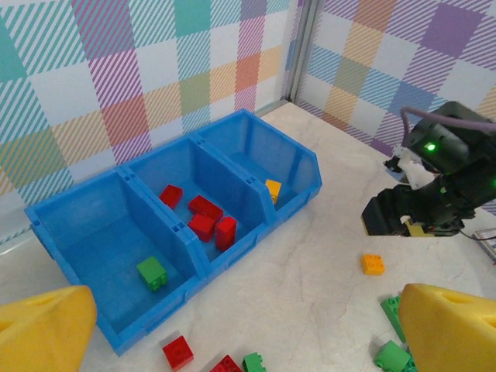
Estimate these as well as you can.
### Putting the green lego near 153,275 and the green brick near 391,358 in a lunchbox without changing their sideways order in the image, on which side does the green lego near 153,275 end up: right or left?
left

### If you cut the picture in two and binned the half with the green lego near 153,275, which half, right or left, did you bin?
left

